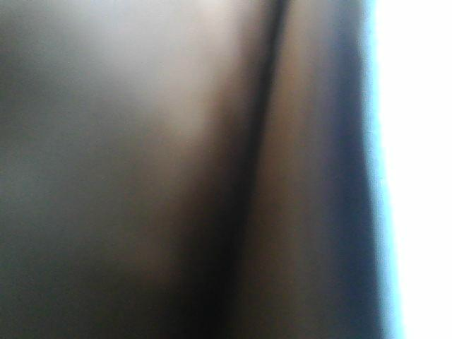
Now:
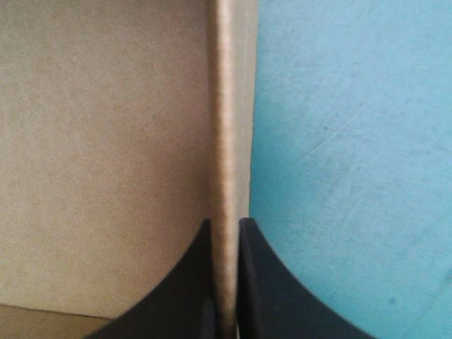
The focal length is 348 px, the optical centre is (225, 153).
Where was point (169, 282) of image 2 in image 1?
on the gripper
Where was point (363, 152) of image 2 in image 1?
out of view
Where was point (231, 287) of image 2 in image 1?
moved
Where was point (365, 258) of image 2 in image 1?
out of view
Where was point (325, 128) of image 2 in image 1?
out of view
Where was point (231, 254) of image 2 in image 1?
moved
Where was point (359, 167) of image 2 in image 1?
out of view
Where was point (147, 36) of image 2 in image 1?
out of view
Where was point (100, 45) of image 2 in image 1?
out of view
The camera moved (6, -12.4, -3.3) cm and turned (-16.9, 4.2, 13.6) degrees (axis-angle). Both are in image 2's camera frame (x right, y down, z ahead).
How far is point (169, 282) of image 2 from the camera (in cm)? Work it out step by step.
Same point in image 1: it moves with the camera, so can't triangulate
Depth ≈ 8.0 cm
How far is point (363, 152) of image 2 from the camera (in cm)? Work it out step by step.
Same point in image 1: out of view, so can't triangulate
Depth ≈ 20.5 cm
